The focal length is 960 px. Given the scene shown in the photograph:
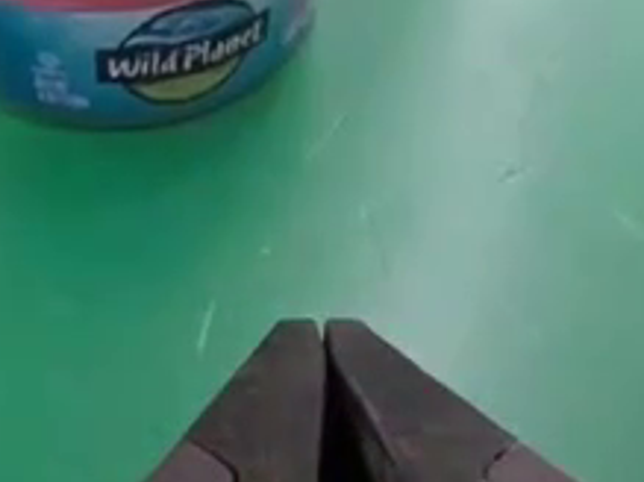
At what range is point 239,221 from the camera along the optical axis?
0.160 m

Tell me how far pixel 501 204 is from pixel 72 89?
0.250 feet

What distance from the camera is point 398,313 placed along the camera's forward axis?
153 millimetres

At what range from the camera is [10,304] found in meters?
0.148

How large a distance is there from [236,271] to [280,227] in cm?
1.1

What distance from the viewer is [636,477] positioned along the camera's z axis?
142 millimetres

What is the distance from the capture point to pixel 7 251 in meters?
0.153

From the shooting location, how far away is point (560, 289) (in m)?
0.159

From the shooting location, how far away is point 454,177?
0.556ft

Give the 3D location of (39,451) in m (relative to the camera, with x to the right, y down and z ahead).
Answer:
(-0.041, 0.030, 0.136)

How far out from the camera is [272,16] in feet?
0.534

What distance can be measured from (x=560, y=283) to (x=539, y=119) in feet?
0.115

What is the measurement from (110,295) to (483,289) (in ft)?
0.197

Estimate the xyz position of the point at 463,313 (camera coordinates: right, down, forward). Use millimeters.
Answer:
(22, 11, 155)

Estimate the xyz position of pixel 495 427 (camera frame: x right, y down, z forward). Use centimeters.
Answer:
(1.4, 1.5, 7.8)

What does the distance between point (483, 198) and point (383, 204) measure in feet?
0.058

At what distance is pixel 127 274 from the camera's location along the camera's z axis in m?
0.153
